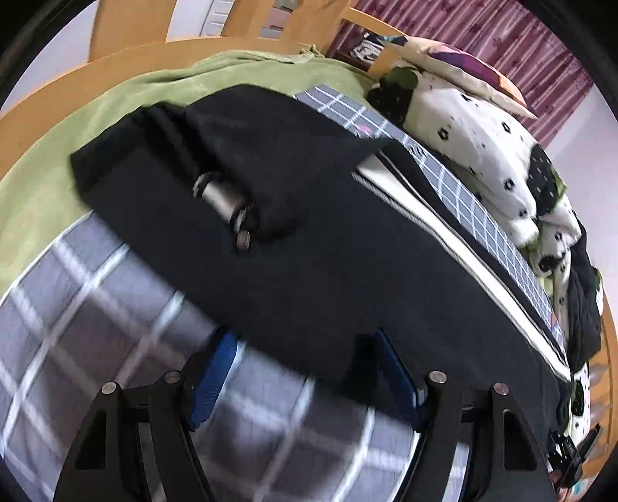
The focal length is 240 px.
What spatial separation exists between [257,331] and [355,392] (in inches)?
2.46

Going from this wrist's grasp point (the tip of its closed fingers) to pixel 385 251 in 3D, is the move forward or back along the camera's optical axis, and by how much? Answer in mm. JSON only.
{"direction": "forward", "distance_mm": 30}

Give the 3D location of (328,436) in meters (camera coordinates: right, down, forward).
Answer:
(0.012, 0.085, 0.098)

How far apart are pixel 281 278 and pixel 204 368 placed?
64 millimetres

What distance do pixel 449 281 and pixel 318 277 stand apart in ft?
0.408

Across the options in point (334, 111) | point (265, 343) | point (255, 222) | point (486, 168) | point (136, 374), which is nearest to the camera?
point (136, 374)

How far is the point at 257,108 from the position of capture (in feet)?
0.604

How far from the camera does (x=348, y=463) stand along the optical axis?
0.305 feet

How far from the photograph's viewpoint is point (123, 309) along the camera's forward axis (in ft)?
0.279

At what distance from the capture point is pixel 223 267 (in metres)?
0.116

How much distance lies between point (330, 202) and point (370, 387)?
122 mm

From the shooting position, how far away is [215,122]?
5.77 inches

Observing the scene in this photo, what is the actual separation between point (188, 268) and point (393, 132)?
1.212 feet

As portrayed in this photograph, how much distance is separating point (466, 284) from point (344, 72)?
687 millimetres

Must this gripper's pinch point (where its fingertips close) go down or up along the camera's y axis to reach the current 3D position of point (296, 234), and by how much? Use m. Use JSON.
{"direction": "up", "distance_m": 0.055}

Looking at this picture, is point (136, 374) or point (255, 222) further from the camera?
point (255, 222)

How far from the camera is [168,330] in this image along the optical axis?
3.64 inches

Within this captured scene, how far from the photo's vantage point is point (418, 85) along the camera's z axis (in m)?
0.344

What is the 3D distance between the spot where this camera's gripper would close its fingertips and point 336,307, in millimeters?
22

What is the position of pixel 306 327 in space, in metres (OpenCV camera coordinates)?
(0.000, 0.031, 0.120)

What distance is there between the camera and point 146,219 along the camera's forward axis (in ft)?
0.352

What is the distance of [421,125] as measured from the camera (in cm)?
37.9

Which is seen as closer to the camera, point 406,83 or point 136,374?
point 136,374

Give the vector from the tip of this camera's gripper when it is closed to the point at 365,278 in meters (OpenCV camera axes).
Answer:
(0.038, -0.029, 0.016)

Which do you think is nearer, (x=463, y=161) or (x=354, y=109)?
(x=354, y=109)

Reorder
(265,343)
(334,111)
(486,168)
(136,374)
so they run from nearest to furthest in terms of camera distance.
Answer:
(136,374)
(265,343)
(334,111)
(486,168)

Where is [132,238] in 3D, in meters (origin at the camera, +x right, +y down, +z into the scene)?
(-0.091, -0.016, 0.100)
